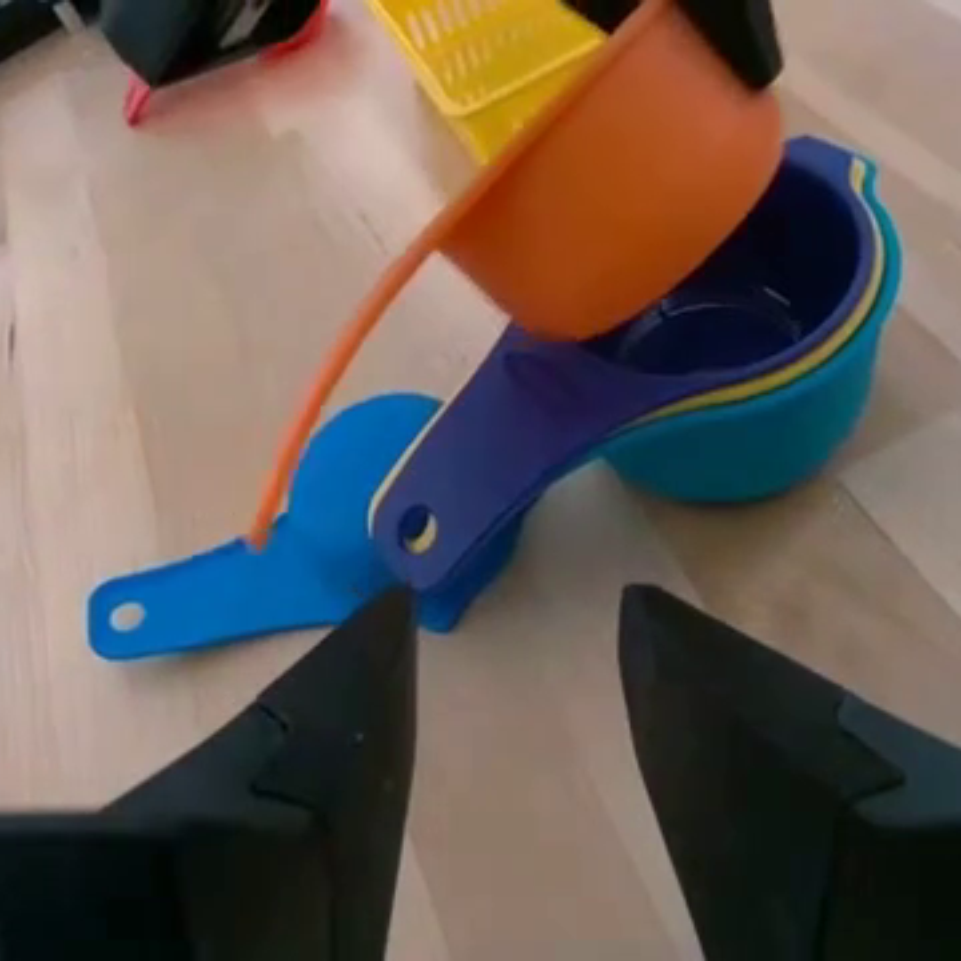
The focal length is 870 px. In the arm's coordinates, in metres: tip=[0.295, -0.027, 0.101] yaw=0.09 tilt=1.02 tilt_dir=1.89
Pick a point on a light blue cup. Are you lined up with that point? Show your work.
Light blue cup: pixel (770, 428)
Going straight down, the gripper lands at: (656, 833)
Offset right in the picture ≈ 0.041 m
Offset up in the picture ≈ 0.076 m
Picture right, in the arm's axes = (cos(yaw), sin(yaw)) = (cos(0.09), sin(0.09)) = (0.996, 0.090)
Picture up, in the arm's axes = (-sin(yaw), cos(yaw)) = (-0.090, 0.996)
Move = offset right · picture right + offset up · picture up = 0.041 · (0.996, 0.090) + 0.076 · (-0.090, 0.996) = (0.034, 0.079) m
New position = tip + move = (0.295, -0.027) + (0.034, 0.079) = (0.329, 0.052) m
Distance to move = √(0.034² + 0.079²) = 0.086 m
Lined up (within 0.02 m)? 0.086 ≥ 0.02, so no
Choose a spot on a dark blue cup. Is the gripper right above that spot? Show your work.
Dark blue cup: pixel (730, 308)
Going straight down, the gripper lands at: (656, 833)
Offset right in the picture ≈ 0.041 m
Offset up in the picture ≈ 0.133 m
Picture right, in the arm's axes = (cos(yaw), sin(yaw)) = (cos(0.09), sin(0.09)) = (0.996, 0.090)
Picture up, in the arm's axes = (-sin(yaw), cos(yaw)) = (-0.090, 0.996)
Move = offset right · picture right + offset up · picture up = 0.041 · (0.996, 0.090) + 0.133 · (-0.090, 0.996) = (0.029, 0.136) m
New position = tip + move = (0.295, -0.027) + (0.029, 0.136) = (0.324, 0.109) m
Distance to move = √(0.029² + 0.136²) = 0.139 m
Lined up (within 0.02 m)? 0.139 ≥ 0.02, so no
